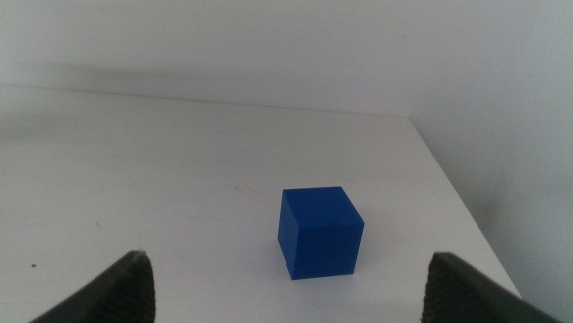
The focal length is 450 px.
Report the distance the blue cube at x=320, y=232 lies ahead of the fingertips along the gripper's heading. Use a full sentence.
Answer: The along-axis distance from the fingertips to the blue cube at x=320, y=232 works out to 0.187 meters.
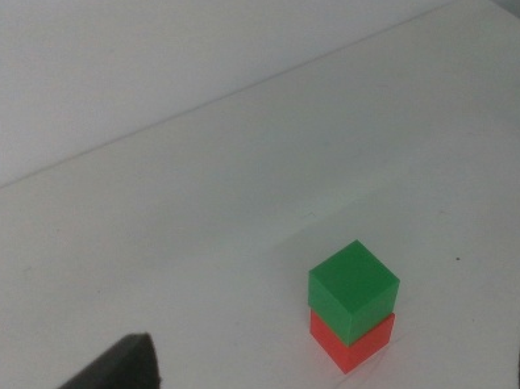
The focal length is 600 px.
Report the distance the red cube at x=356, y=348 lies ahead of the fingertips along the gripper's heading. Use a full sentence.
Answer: The along-axis distance from the fingertips to the red cube at x=356, y=348 works out to 0.317 meters.
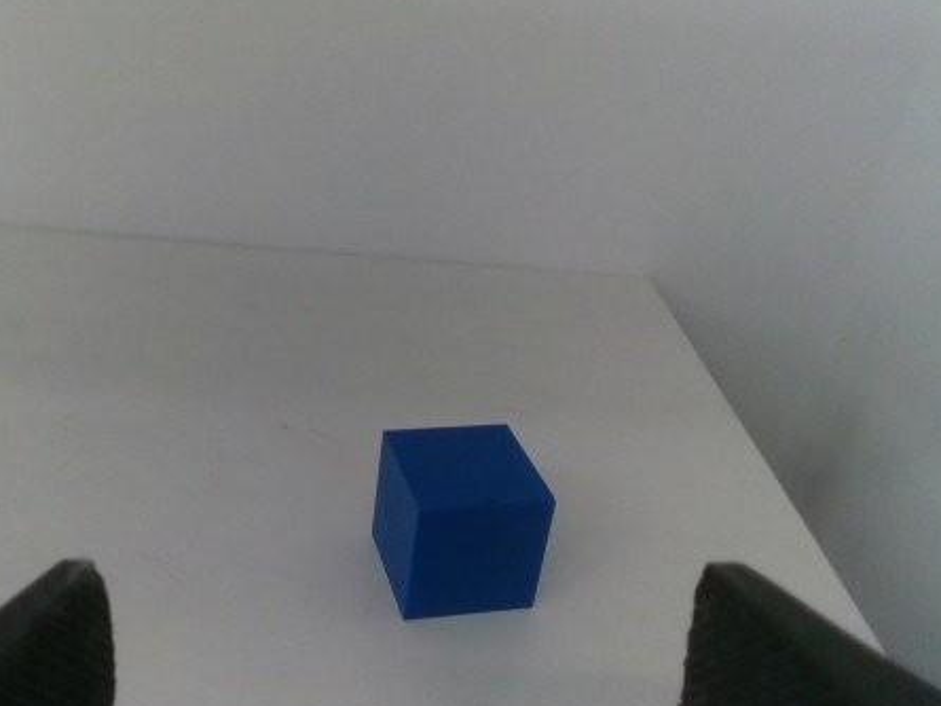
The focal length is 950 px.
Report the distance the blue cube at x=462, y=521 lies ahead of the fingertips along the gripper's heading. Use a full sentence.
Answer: The along-axis distance from the fingertips to the blue cube at x=462, y=521 works out to 0.191 meters.
